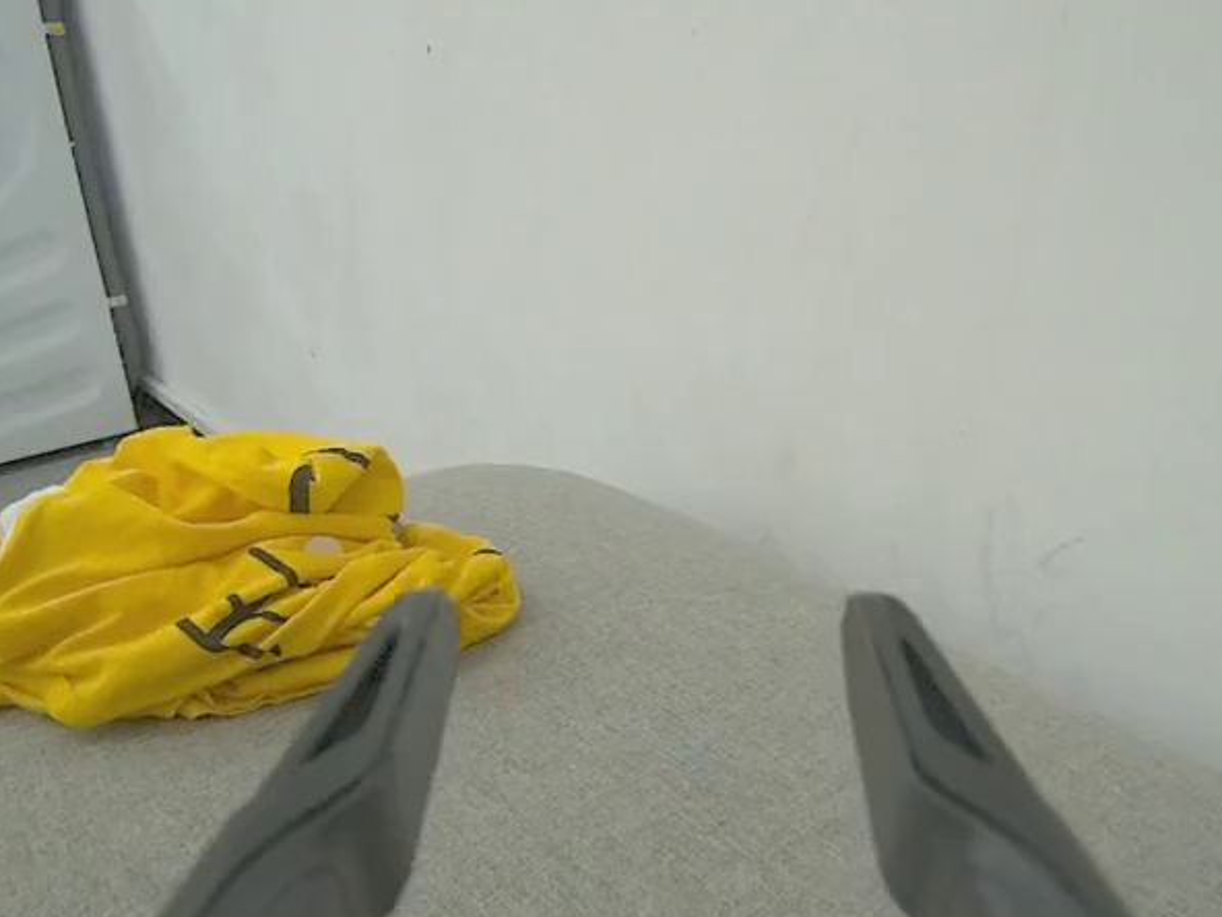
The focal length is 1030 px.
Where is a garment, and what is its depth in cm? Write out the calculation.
Pixel: (195, 575)
Opposite edges: (202, 439), (226, 713)
Apparent size = √((226 − 202)² + (713 − 439)²) = 275 px
Real size ≈ 10.4 cm
Depth = focal length × real size / apparent size = 1030 × 10.4 / 275 = 39.0 cm
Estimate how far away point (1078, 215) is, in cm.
44.0
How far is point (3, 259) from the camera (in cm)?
138.8
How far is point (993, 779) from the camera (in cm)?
8.1
